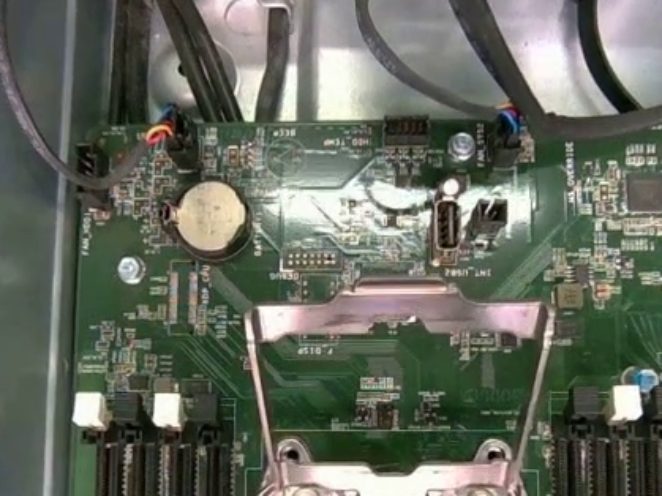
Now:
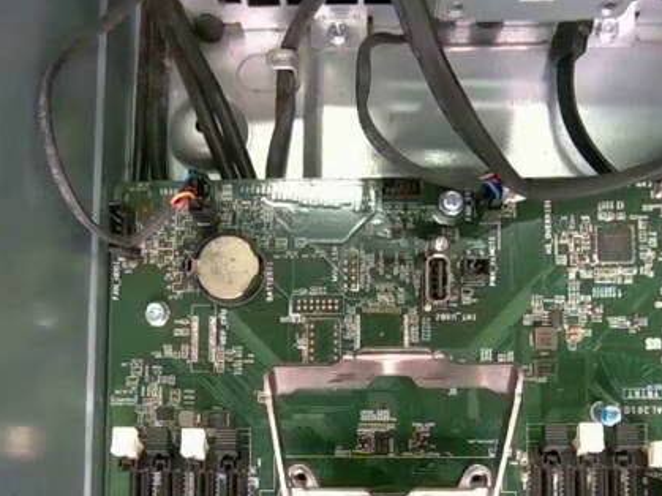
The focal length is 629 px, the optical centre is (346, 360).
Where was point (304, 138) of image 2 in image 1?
[297, 83]
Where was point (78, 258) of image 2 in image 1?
[43, 209]
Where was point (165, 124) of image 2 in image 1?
[145, 68]
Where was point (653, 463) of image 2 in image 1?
out of view
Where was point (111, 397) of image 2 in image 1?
[78, 363]
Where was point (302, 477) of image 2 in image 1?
[294, 454]
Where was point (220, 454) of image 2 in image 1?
[199, 423]
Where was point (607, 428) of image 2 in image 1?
[644, 393]
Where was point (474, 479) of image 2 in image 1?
[491, 455]
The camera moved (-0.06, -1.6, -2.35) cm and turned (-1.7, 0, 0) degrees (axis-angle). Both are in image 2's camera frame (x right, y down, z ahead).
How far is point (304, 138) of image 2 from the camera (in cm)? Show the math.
Same point in image 1: (297, 83)
Lens distortion: small
With the camera's turn undone = (297, 83) rotated by (1.7, 0, 0) degrees = (296, 60)
Shift in y = 60 - 138 = -78 px
Pixels from centre = 60 - 360 = -300 px
Depth = (focal length · move down - pixels from centre · move ahead) / shift = (629 · (-1.6) - (-300) · (-2.35)) / (-78) = (-1006.4 - 705) / (-78) = -1711.4 / (-78) = 21.9 cm
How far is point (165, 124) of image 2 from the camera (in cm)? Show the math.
Same point in image 1: (145, 68)
Lens distortion: small
With the camera's turn undone = (145, 68) rotated by (1.7, 0, 0) degrees = (142, 45)
Shift in y = 45 - 124 = -79 px
Pixels from centre = 45 - 360 = -315 px
Depth = (focal length · move down - pixels from centre · move ahead) / shift = (629 · (-1.6) - (-315) · (-2.35)) / (-79) = (-1006.4 - 740.25) / (-79) = -1746.65 / (-79) = 22.1 cm
